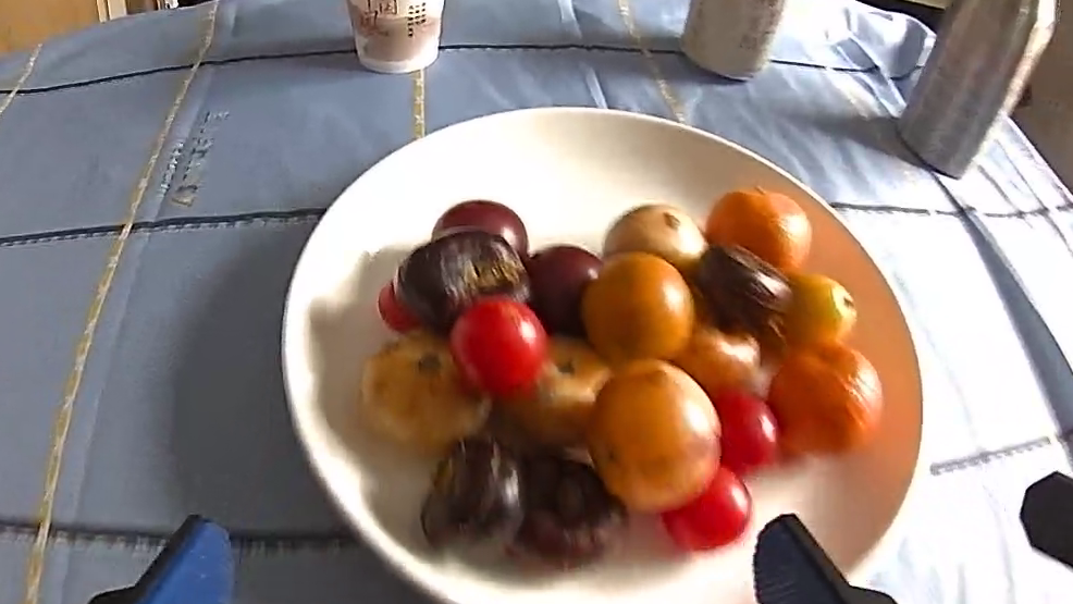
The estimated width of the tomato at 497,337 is 0.031 m.
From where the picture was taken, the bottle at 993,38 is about 0.303 m away.
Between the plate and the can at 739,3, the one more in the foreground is the plate.
